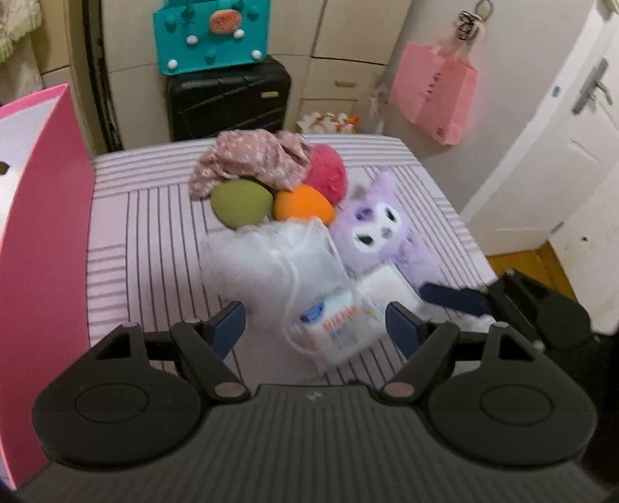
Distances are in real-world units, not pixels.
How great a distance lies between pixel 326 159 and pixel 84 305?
0.234 metres

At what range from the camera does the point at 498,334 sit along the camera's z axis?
0.079 metres

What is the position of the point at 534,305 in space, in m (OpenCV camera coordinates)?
(0.142, 0.042, 0.140)

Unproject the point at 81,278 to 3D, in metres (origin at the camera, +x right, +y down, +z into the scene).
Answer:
(-0.170, 0.029, 0.161)

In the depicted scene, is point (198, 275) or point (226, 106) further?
point (226, 106)

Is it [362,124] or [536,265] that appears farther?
[536,265]

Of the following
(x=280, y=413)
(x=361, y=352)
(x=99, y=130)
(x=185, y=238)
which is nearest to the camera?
(x=280, y=413)

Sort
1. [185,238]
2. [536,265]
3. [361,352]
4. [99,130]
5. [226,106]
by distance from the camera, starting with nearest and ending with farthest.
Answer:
[361,352] → [185,238] → [226,106] → [99,130] → [536,265]

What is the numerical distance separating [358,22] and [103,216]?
3.303ft

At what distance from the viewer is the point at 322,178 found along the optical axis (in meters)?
0.243

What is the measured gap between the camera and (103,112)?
548 mm

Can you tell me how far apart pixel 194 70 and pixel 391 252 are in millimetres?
699

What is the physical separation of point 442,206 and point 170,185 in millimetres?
295

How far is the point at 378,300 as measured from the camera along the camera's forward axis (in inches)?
7.50

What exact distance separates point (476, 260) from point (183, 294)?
11.19 inches

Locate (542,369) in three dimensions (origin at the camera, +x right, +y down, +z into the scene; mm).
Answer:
(60, 34, 51)

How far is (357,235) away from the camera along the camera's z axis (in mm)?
217

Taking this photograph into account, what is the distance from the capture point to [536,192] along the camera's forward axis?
2.709 feet

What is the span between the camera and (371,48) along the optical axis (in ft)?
2.983

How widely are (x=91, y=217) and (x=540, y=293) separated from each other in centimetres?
36.0

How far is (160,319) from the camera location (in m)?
0.174

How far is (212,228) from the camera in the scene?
22.6 cm
